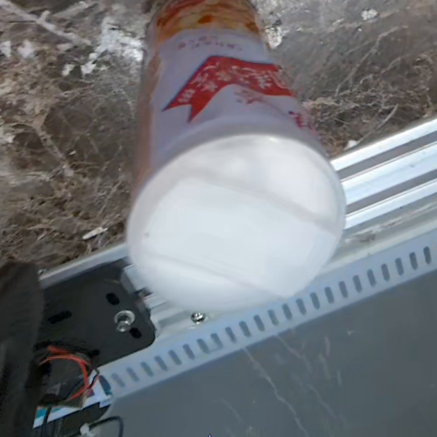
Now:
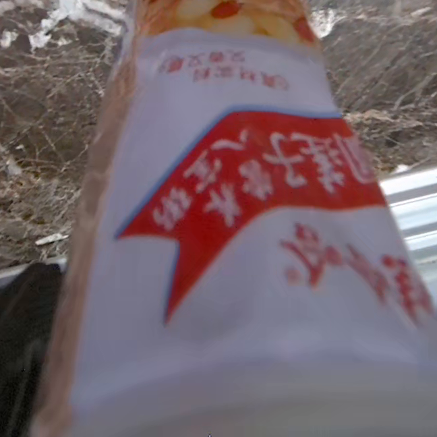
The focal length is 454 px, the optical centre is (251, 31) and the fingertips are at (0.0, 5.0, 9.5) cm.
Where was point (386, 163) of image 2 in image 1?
[339, 140]
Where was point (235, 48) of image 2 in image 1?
[212, 34]
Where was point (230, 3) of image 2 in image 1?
[208, 16]
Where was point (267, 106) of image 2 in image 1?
[230, 55]
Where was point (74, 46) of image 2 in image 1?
[111, 70]
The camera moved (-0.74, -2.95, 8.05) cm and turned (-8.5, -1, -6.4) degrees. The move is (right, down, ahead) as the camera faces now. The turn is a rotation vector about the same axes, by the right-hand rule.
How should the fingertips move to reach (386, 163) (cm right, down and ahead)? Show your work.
Same point in image 1: (339, 140)
Lens distortion: small
Corrected for the turn = (339, 140) rotated by (8.5, 1, 6.4) degrees = (336, 80)
Shift in y = 80 - 163 = -83 px
Pixels from centre = 80 - 31 = 49 px
Depth = (focal length * move down - pixels from centre * move ahead) / shift = (454 * (-2.95) - 49 * 8.05) / (-83) = (-1339.3 - 394.45) / (-83) = -1733.75 / (-83) = 20.9 cm
Right of the camera: about 6.2 cm
Down from the camera: about 5.7 cm
From the fingertips = (right, down, depth) - fingertips = (6.2, 5.7, 20.9) - (0.0, 5.0, 9.5) = (6.2, 0.7, 11.4) cm
Would closing now pinch that exact spot? no
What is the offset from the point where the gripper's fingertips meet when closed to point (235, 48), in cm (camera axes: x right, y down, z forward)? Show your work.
Same point in image 1: (212, 34)
Lens distortion: small
Corrected for the turn = (212, 34) rotated by (8.5, 1, 6.4) degrees = (223, -38)
Shift in y = -38 - 48 = -86 px
Pixels from centre = -38 - 31 = -69 px
Depth = (focal length * move down - pixels from centre * move ahead) / shift = (454 * (-2.95) - (-69) * 8.05) / (-86) = (-1339.3 - (-555.45)) / (-86) = -783.85 / (-86) = 9.1 cm
Right of the camera = (x - centre x) * depth / focal length = (235 - 251) * 9.1 / 454 = -0.3 cm
Down from the camera = (y - centre y) * depth / focal length = (48 - 31) * 9.1 / 454 = 0.3 cm
From the fingertips = (right, down, depth) - fingertips = (-0.3, 0.3, 9.1) - (0.0, 5.0, 9.5) = (-0.3, -4.7, -0.4) cm
Would closing now pinch that exact spot? no
